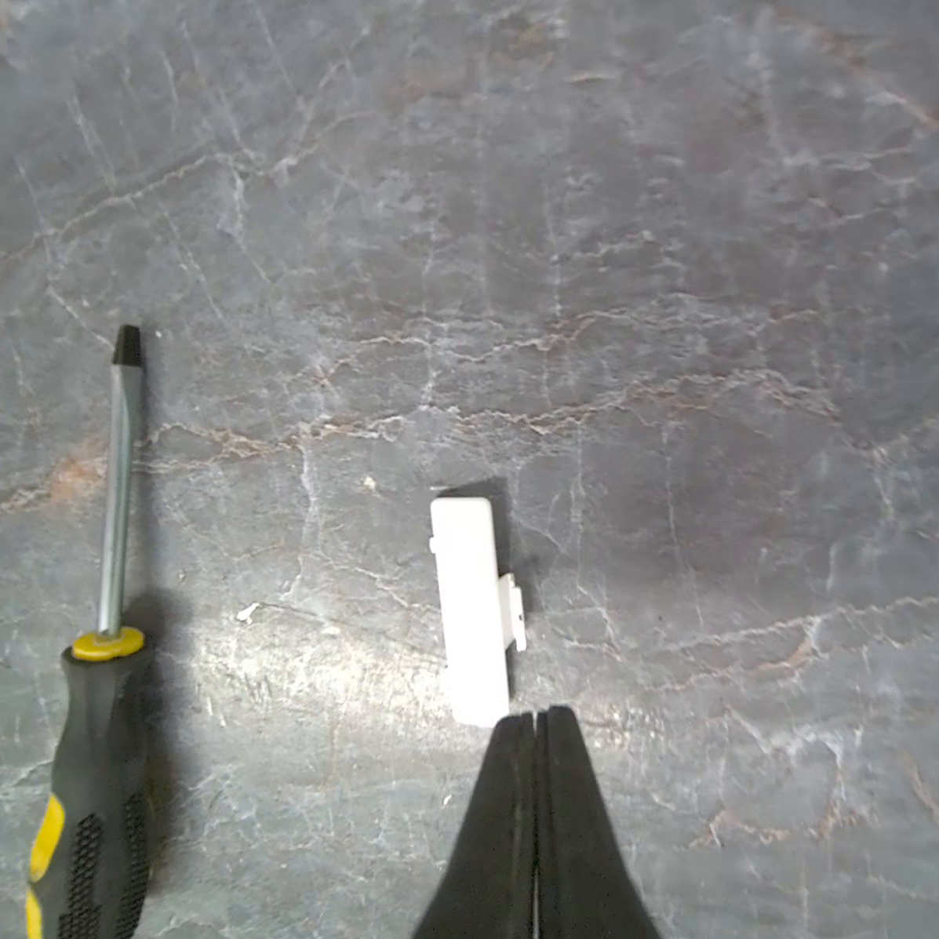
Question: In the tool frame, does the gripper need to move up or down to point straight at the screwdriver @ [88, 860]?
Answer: down

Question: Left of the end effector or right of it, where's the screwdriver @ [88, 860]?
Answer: left

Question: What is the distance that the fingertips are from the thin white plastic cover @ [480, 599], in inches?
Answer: 1.8 inches

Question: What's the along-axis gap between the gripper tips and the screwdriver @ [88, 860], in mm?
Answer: 10 millimeters

